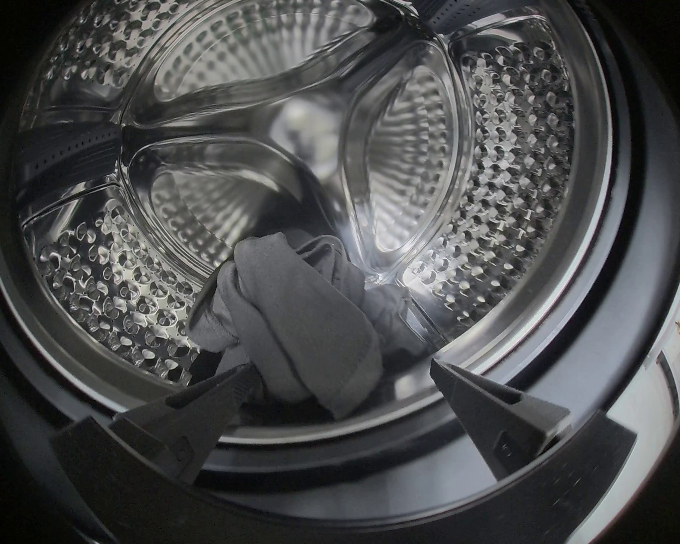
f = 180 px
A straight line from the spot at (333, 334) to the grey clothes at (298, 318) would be 2.0 cm long.
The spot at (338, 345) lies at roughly 9.1 cm from the camera.
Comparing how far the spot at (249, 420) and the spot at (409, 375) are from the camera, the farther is the spot at (409, 375).
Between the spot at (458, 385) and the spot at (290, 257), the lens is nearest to the spot at (458, 385).
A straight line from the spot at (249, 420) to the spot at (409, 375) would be 9.9 cm long.
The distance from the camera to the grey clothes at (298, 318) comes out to 8.8 cm.
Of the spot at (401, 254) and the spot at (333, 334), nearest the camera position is the spot at (333, 334).
